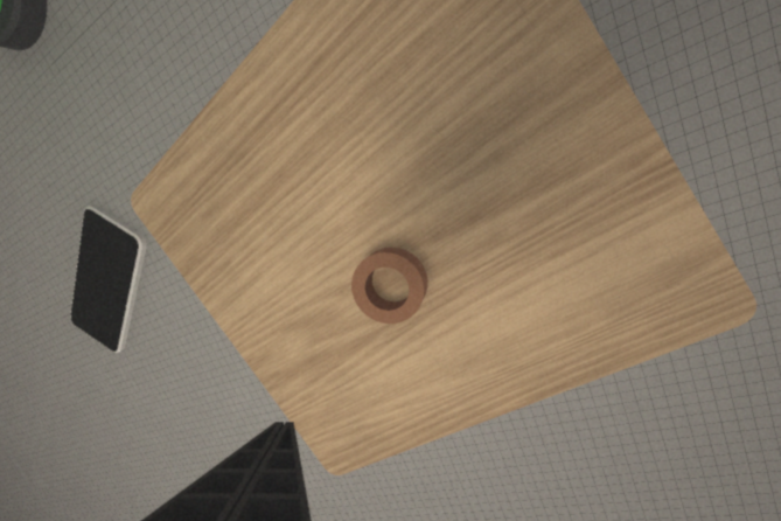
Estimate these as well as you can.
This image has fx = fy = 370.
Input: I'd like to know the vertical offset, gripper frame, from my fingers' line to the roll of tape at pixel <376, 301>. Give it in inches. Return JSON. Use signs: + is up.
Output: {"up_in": 1.3}
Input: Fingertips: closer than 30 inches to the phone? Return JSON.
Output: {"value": true}
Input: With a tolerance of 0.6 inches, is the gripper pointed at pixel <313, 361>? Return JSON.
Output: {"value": false}
